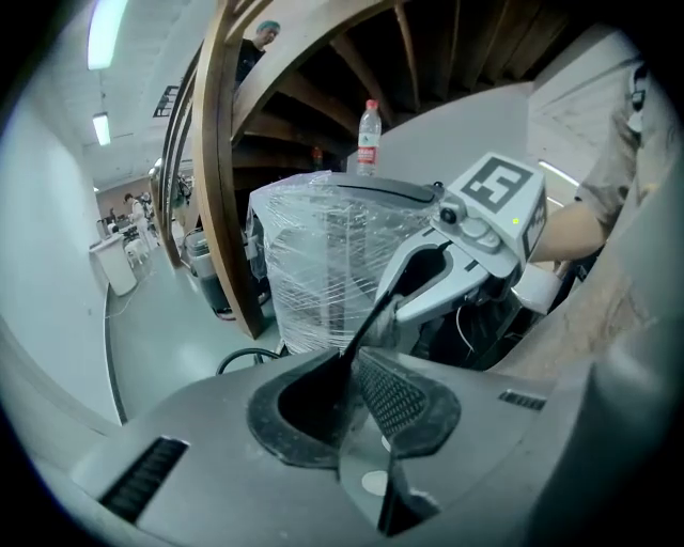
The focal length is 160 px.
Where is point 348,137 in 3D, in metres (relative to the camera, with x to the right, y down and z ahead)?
(0.041, -1.175, 1.166)

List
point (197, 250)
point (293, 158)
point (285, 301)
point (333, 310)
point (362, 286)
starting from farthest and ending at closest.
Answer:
point (293, 158), point (197, 250), point (285, 301), point (333, 310), point (362, 286)

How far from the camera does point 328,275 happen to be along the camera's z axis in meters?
0.47

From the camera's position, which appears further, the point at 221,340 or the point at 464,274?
the point at 221,340

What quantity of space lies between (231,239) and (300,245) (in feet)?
1.80

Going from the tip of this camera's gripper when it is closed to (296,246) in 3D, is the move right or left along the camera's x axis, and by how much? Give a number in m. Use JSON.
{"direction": "left", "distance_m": 0.146}

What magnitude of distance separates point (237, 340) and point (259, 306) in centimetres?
36.6

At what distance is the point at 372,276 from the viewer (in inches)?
17.59

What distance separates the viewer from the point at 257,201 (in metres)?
0.48

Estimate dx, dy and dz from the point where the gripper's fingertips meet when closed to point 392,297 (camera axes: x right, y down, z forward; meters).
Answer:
(0.041, -0.028, 0.047)

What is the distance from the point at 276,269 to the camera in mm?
561

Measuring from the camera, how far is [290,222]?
0.43 meters

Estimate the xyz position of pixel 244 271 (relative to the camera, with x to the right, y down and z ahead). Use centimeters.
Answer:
(-58.8, 0.0, 86.2)

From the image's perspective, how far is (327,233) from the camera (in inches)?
16.39

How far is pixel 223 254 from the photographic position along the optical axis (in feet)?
2.36

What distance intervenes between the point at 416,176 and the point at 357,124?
0.69 m

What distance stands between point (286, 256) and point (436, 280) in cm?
44.7

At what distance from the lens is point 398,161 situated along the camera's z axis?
4.232 feet

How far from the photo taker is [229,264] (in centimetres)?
76.1

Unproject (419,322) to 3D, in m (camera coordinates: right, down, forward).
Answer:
(0.071, 0.048, 0.142)

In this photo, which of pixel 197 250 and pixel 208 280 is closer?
pixel 197 250

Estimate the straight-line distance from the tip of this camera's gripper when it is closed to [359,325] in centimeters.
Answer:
44.9

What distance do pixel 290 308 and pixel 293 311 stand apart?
0.060 ft

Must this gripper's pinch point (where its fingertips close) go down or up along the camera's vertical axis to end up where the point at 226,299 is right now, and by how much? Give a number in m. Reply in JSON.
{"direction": "down", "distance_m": 0.163}

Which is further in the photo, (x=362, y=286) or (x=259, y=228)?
(x=259, y=228)

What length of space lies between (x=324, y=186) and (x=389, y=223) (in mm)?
189

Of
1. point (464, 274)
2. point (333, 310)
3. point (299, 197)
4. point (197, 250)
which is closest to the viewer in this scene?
point (464, 274)
